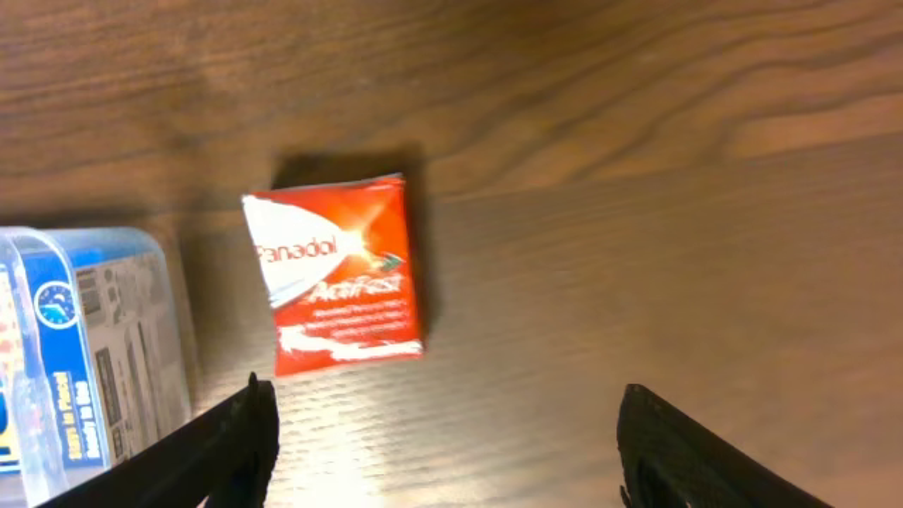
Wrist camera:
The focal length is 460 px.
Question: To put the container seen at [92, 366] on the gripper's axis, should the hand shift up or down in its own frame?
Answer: down

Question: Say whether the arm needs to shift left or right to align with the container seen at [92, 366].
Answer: left

